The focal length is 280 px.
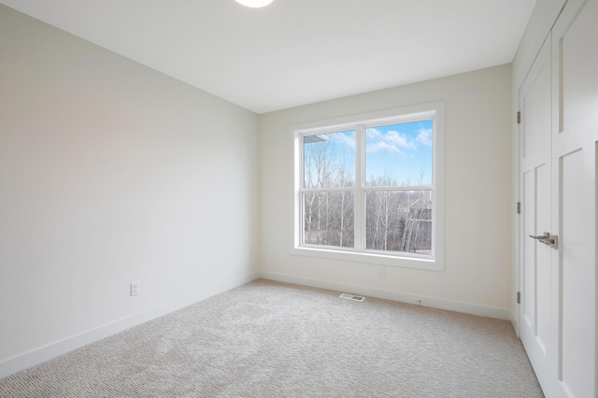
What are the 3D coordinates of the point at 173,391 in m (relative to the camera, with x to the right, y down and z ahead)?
(-0.77, 1.18, 1.74)

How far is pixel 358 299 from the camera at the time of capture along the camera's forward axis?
333cm

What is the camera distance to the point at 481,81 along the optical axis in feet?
9.36

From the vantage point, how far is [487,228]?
2.84 metres

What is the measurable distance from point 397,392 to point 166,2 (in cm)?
291

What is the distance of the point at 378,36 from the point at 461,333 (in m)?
2.62

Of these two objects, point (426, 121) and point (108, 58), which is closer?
point (108, 58)

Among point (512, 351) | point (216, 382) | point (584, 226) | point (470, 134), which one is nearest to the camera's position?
point (584, 226)

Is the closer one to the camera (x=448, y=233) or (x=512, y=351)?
(x=512, y=351)

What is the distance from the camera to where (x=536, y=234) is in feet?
6.19

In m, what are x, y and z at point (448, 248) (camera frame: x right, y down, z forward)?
(1.60, 0.54, 3.04)

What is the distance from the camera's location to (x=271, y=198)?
423 cm

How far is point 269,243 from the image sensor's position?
4258 mm

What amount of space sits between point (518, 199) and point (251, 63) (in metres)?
2.69

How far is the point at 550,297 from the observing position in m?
1.57

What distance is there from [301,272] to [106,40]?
10.8ft

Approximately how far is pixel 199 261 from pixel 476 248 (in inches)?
120

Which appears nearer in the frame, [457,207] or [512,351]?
[512,351]

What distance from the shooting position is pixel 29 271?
2029mm

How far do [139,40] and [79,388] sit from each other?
257cm

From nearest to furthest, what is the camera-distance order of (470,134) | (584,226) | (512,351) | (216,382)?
(584,226) → (216,382) → (512,351) → (470,134)

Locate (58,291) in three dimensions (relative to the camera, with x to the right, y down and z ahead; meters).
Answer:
(-1.84, 0.71, 2.17)

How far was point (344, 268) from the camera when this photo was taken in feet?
12.0
